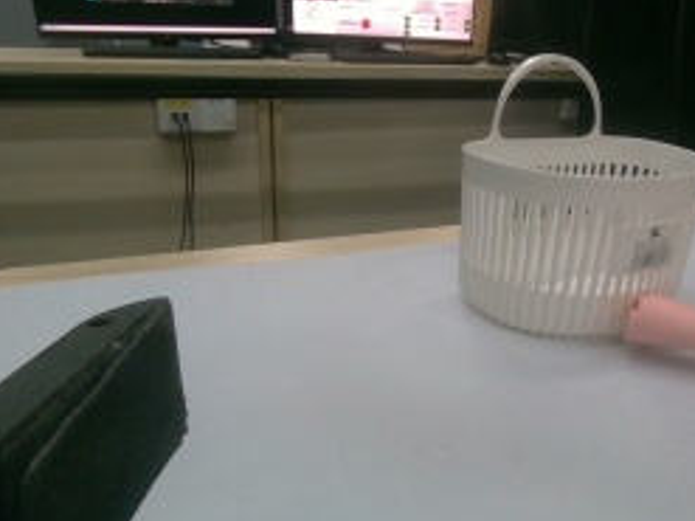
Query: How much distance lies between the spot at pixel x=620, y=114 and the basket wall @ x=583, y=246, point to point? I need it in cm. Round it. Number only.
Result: 127
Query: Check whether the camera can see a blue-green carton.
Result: no
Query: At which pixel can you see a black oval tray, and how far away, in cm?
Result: no black oval tray in view
